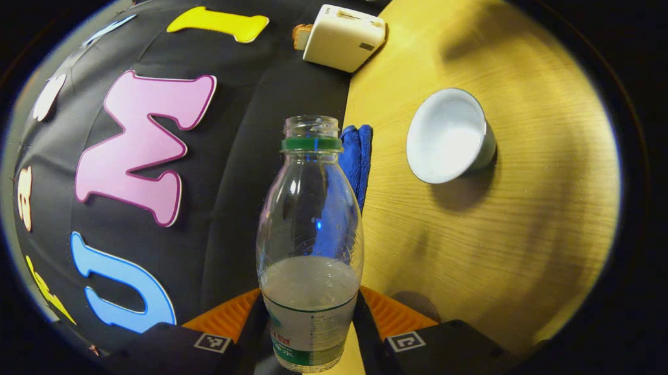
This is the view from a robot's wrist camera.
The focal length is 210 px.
> Does pixel 440,67 or pixel 189,82 sit farther from the camera?
Pixel 189,82.
> Pixel 394,161 or pixel 209,282: which one is nearer the camera?
Pixel 394,161.
> Give me the depth of pixel 161,81. In inches, please.
11.4 inches.
> Looking at this photo, is pixel 324,211 farther from the camera than pixel 445,247? Return a boolean.
False
> How far from pixel 161,81 is pixel 189,82 (inches)?
2.9 inches.
